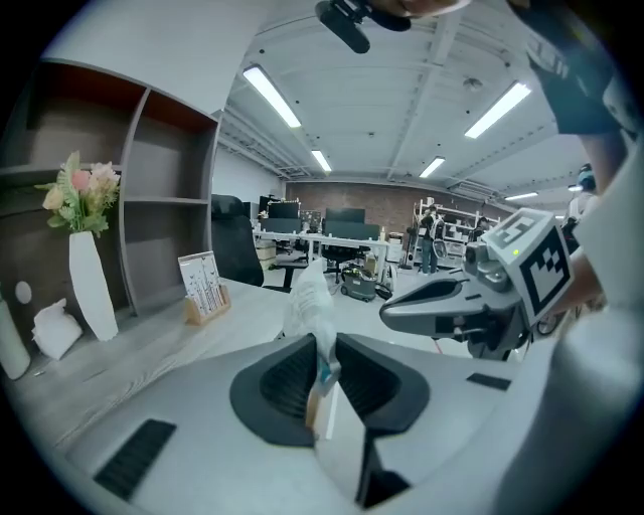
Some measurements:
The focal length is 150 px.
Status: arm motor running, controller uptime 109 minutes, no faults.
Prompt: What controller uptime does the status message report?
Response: 109 minutes

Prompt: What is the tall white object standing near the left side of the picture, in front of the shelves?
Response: It is a white vase with flowers in it.

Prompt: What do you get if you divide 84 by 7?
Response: Dividing 84 by 7 gives 12.

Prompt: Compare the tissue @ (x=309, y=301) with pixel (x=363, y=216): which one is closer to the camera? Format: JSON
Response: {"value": "tissue @ (x=309, y=301)"}

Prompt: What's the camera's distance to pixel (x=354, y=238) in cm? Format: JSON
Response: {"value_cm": 227}

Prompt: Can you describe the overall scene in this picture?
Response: This is a wide, fisheye view of a bright indoor workspace with a brick wall at the far end and long ceiling lights. A gripper in the foreground is holding something whitish, with a wooden-topped surface and shelving on the left. Desks, office chairs and equipment fill the background.

